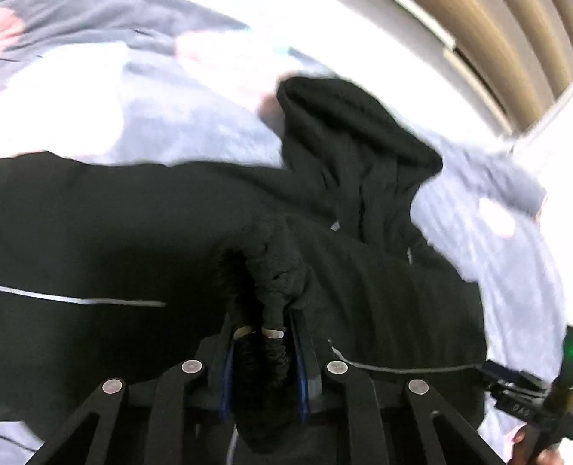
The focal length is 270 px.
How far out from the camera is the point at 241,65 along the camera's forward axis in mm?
381

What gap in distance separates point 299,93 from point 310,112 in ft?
0.10

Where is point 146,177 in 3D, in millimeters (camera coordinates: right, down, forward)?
(-122, -50, 207)

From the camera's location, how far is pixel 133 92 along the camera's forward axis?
267 millimetres

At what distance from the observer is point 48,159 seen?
157 mm

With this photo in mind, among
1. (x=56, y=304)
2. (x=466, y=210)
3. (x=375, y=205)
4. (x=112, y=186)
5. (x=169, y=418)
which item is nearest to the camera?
(x=169, y=418)

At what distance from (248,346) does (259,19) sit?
0.60 meters

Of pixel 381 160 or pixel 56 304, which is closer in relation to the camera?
pixel 56 304

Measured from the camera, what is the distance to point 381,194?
1.152ft

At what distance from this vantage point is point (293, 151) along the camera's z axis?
323mm

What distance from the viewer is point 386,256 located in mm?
292

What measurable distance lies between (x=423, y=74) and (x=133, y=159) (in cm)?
69.0

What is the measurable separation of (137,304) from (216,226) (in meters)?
0.09

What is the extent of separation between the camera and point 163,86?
297 millimetres

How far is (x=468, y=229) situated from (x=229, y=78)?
1.865ft

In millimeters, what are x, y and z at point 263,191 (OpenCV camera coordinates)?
(-22, -41, 262)

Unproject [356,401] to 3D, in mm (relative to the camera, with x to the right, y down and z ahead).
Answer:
(20, 46, 61)

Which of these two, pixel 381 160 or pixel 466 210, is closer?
pixel 381 160

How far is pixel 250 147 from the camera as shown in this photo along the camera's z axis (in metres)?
0.32

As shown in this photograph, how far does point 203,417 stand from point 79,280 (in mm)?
145

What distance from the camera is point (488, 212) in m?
0.56

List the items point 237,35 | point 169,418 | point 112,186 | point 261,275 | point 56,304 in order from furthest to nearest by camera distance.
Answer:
point 237,35, point 112,186, point 56,304, point 261,275, point 169,418
